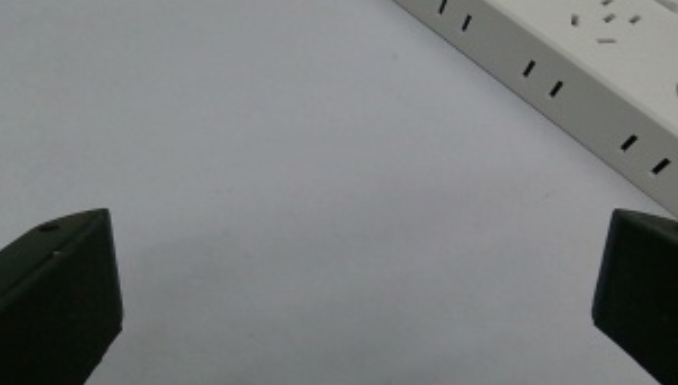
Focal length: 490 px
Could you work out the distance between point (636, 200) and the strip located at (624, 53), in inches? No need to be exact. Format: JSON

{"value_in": 2}

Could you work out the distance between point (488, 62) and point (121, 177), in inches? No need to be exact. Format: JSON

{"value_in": 6}

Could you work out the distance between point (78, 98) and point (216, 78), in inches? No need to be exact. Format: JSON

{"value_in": 2}

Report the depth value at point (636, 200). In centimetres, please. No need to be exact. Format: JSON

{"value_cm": 17}

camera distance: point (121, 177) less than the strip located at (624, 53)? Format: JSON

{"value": true}

